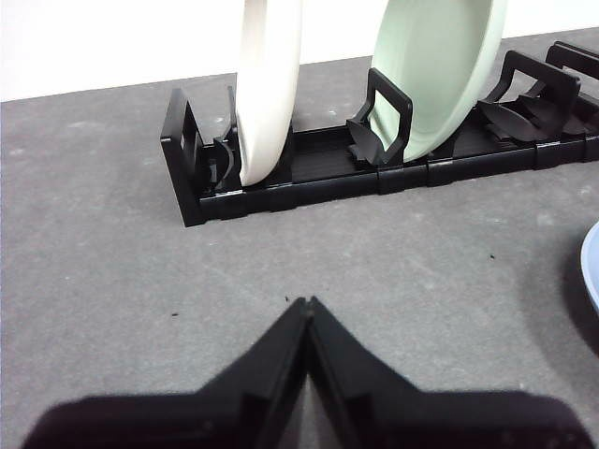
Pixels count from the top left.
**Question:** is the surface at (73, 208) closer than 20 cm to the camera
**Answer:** No

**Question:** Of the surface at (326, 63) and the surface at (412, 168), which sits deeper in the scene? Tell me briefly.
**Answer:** The surface at (326, 63), I'd say.

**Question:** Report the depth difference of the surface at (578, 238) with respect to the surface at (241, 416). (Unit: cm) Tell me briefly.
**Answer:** Close to 25.3 cm.

